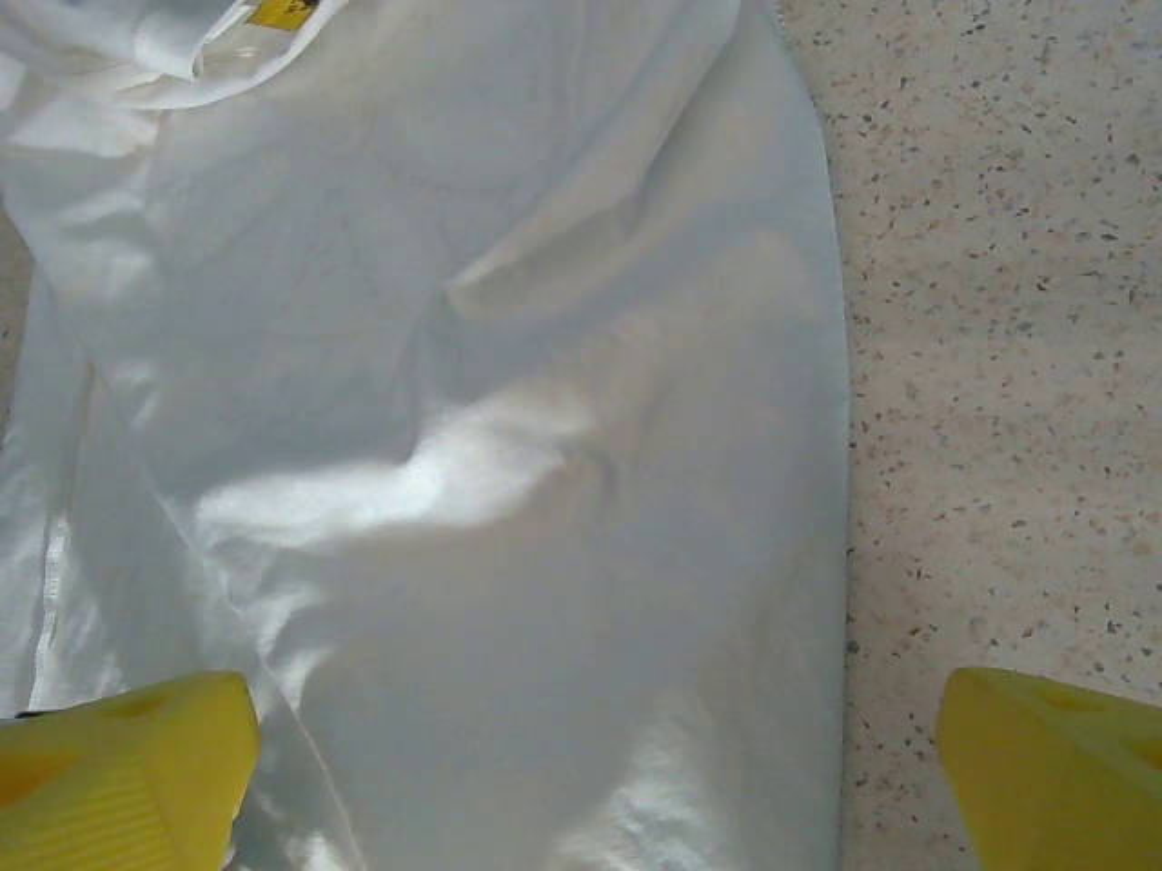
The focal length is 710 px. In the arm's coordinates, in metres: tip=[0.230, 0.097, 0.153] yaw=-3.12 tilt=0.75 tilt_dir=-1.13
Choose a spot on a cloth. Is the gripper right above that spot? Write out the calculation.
Cloth: pixel (429, 412)
Spot straight below the gripper: (754, 640)
Offset right in the image ≈ -0.122 m
Offset up in the image ≈ 0.085 m
Image right, in the arm's axes = (cos(yaw), sin(yaw)) = (cos(-3.12), sin(-3.12)) = (-1.000, -0.022)
Image up, in the arm's axes = (-sin(yaw), cos(yaw)) = (0.022, -1.000)
Move = offset right × image right + offset up × image up = -0.122 × (-1.000, -0.022) + 0.085 × (0.022, -1.000) = (0.124, -0.082) m
Target = tip + move = (0.230, 0.097) + (0.124, -0.082) = (0.354, 0.015) m
Distance to move = √(0.124² + (-0.082)²) = 0.149 m
Lined up (within 0.02 m)? 0.149 ≥ 0.02, so no
